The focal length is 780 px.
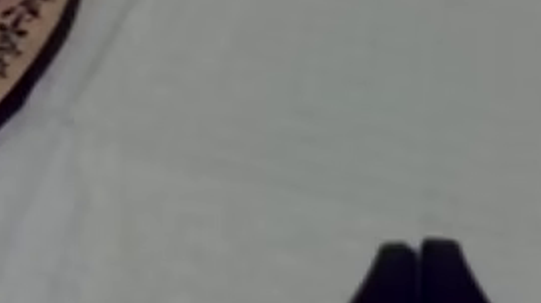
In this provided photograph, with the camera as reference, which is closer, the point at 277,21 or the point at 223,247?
the point at 223,247

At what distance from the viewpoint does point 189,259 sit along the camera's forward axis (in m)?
0.290

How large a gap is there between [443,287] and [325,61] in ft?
0.881

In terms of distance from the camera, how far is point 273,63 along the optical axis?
0.353 meters

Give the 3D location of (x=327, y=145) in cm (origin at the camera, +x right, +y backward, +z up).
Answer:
(2.4, -32.7, 0.3)

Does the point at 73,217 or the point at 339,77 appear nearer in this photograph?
the point at 73,217

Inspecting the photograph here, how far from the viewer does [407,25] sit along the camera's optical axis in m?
0.375

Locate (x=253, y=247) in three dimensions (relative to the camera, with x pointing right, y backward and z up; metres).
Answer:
(-0.007, -0.294, -0.036)

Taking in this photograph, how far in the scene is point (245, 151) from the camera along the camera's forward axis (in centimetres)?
32.2

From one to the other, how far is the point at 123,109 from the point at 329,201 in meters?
0.096

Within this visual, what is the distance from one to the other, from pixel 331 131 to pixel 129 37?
0.346ft

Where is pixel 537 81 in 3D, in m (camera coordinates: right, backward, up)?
(0.128, -0.358, 0.033)

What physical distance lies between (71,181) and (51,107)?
0.040 metres

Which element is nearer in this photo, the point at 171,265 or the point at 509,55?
the point at 171,265

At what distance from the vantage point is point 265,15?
14.65 inches

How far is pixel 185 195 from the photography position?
30.6cm

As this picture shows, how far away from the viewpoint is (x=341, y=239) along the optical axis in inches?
11.77

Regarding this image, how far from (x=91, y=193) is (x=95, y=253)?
0.027m

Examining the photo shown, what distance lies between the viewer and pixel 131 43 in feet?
1.165

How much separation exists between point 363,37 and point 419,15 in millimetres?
35

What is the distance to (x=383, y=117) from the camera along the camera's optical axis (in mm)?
338
